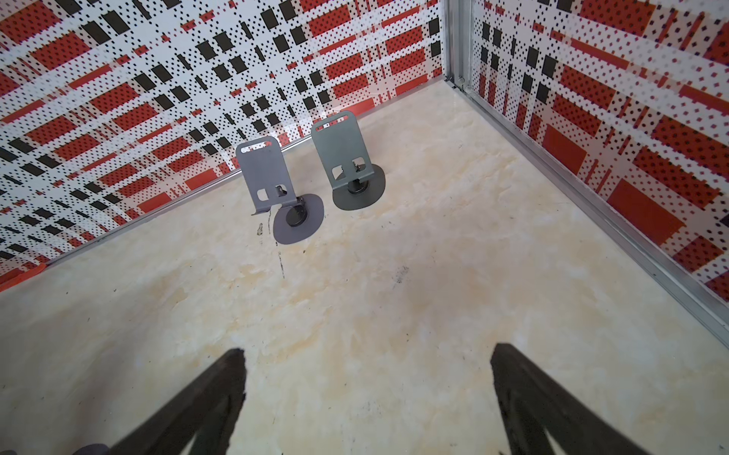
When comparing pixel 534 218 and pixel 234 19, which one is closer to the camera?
pixel 534 218

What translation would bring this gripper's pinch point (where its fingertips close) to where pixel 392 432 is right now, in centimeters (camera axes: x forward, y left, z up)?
(12.2, -2.1, -11.6)

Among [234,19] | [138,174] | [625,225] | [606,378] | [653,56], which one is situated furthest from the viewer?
[138,174]

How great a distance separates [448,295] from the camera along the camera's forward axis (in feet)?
0.860

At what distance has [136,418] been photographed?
288 millimetres

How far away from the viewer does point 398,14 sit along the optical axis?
42.8 cm

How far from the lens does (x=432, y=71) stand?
501mm

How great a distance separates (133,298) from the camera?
1.287 feet

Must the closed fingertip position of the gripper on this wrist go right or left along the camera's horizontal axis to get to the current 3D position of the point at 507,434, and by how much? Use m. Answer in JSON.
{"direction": "right", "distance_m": 0.047}

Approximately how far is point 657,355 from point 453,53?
47.6cm

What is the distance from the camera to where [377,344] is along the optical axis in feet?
0.842

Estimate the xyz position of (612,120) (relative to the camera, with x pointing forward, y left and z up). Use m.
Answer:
(0.270, -0.257, 0.102)

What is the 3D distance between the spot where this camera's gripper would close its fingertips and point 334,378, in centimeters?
18.6

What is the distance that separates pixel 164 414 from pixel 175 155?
0.572 metres

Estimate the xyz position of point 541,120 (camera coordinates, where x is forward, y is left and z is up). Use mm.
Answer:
(367, -247, 137)

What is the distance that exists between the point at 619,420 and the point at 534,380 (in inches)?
7.63

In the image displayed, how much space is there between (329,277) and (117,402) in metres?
0.289

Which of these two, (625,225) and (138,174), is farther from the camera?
(138,174)

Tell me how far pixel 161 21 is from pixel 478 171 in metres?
0.483

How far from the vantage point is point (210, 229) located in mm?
429

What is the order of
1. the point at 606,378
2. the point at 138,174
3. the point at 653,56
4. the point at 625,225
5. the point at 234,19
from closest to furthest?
the point at 606,378 → the point at 653,56 → the point at 625,225 → the point at 234,19 → the point at 138,174

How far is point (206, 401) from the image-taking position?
0.075m

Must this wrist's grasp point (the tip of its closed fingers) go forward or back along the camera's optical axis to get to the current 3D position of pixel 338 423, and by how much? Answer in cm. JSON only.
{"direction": "forward", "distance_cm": 13.6}

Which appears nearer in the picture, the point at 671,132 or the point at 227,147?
the point at 671,132

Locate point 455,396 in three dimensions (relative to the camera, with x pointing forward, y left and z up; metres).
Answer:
(0.217, -0.074, -0.139)

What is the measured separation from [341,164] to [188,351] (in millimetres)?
289

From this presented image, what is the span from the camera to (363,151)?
0.319m
